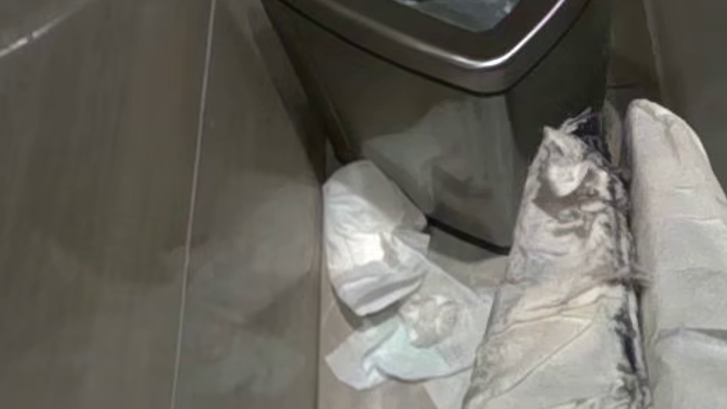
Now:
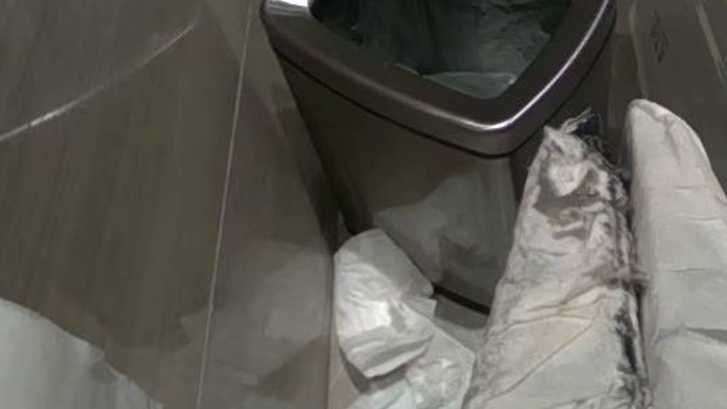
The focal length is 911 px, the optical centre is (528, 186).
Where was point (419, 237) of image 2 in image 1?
[410, 167]
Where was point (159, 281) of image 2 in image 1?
[125, 241]
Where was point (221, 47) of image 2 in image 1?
out of view
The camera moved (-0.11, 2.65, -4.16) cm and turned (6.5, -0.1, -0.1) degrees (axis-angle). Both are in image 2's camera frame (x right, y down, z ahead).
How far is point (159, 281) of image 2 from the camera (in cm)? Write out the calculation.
In image 1: (125, 241)
Lens distortion: small
Corrected for the turn = (125, 241) rotated by (-6.5, 0.1, 0.1) degrees = (121, 345)
Shift in y = 345 - 281 = 64 px
Pixels from centre = 345 - 186 = 159 px
Depth = (focal length × move down - pixels from centre × move ahead) / shift = (911 × 2.65 - 159 × (-4.16)) / 64 = (2414.15 - (-661.44)) / 64 = 3075.59 / 64 = 48.1 cm
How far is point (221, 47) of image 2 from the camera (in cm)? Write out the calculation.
In image 1: out of view, so can't triangulate
Estimated depth ≈ 61.1 cm
